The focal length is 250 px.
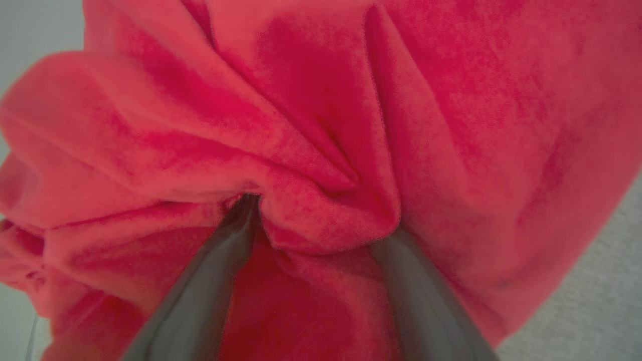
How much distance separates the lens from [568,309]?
3.14 inches

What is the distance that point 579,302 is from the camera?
0.259 feet

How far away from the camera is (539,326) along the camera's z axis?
81mm
